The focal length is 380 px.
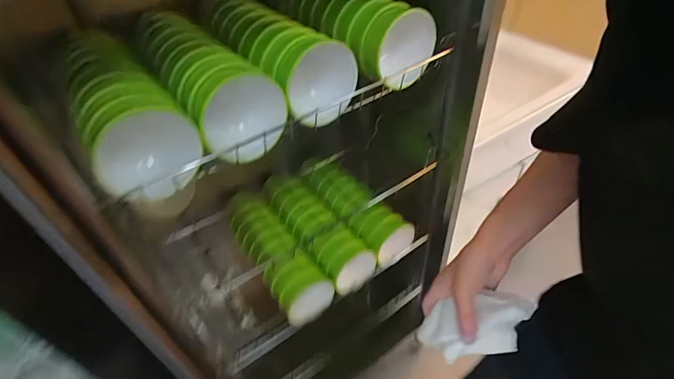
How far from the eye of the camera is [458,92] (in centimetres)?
71.8

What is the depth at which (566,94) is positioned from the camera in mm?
951

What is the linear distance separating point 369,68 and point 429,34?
103mm

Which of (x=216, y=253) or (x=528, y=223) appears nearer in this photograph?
(x=528, y=223)

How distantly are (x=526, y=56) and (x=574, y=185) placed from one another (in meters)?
1.12

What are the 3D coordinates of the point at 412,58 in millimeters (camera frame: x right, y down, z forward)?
(122, -212, 618)

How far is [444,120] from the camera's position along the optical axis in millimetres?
751

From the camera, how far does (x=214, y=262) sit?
100.0cm

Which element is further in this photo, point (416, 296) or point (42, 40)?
point (416, 296)

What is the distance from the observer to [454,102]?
0.74 meters

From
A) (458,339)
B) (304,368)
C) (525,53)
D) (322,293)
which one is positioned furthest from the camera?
(525,53)

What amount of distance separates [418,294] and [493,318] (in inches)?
24.40

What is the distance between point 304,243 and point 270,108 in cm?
40.2

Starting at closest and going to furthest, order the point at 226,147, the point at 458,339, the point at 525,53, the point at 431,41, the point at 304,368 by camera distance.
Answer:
the point at 458,339 → the point at 226,147 → the point at 431,41 → the point at 304,368 → the point at 525,53

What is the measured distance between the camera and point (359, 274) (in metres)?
0.81

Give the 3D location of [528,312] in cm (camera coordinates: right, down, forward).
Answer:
(20.2, 12.9, 40.4)

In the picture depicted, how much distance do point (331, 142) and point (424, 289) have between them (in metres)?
0.46

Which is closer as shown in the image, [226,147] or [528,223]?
[528,223]

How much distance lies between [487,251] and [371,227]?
17.22 inches

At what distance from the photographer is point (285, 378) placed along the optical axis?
35.79 inches

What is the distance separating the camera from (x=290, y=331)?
0.76 m

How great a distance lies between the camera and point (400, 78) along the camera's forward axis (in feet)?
1.81

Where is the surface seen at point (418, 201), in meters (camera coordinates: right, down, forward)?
(0.188, 0.028, 0.883)
